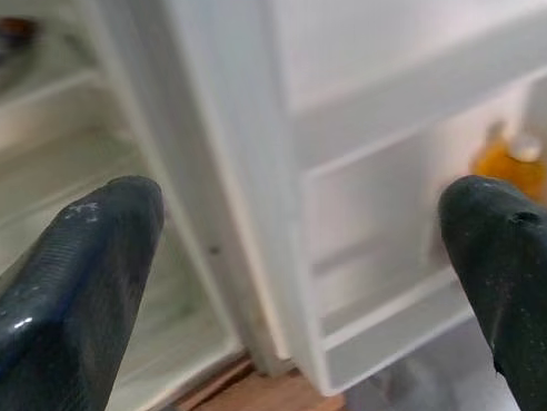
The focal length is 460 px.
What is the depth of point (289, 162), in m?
0.287
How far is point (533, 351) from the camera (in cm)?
7.0
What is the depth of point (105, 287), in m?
0.069
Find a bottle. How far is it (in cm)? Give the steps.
Position in the image: (515, 163)
Edges: (487, 147), (545, 173)
Size in the image = √((545 − 487)² + (173 − 147)²) = 64 px
Actual size ≈ 6.7 cm
Depth = focal length × actual size ÷ size in the image = 460 × 6.7 ÷ 64 = 48.2 cm
